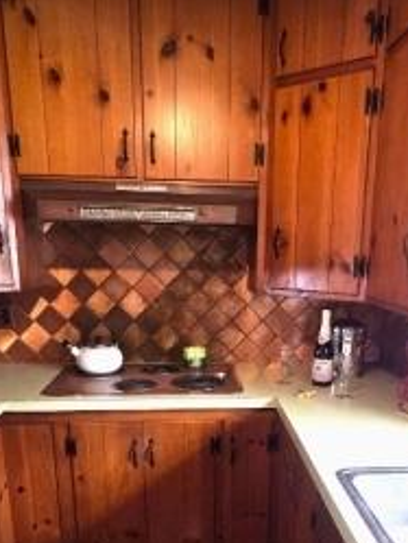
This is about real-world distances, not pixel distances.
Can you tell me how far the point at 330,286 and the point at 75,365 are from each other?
1.19 m

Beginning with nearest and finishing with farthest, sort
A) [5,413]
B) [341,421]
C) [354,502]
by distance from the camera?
[354,502] → [341,421] → [5,413]

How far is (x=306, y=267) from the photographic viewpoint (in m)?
2.14

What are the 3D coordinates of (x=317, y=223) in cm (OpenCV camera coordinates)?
(43, -15, 211)

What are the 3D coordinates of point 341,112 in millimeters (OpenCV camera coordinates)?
(492, -523, 2076)

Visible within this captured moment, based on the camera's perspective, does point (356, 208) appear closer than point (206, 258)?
Yes

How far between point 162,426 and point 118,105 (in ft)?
4.07

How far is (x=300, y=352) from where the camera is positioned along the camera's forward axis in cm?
253

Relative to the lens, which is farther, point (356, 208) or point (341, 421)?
point (356, 208)

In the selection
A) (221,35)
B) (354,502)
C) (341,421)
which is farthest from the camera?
(221,35)

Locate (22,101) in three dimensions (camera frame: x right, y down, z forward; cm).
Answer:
(-67, -59, 229)

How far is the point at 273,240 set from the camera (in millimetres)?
2249

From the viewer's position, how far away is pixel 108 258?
2537 millimetres

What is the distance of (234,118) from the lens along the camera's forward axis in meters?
2.32

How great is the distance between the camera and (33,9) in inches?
90.5

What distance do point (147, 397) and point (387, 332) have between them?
1134mm

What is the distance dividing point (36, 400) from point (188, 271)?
36.1 inches

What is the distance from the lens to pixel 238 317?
8.37ft

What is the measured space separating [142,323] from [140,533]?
962 millimetres

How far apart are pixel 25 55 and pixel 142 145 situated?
0.51 metres

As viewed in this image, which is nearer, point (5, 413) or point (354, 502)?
point (354, 502)

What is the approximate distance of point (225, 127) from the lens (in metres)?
2.32

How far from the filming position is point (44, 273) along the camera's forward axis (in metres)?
2.51
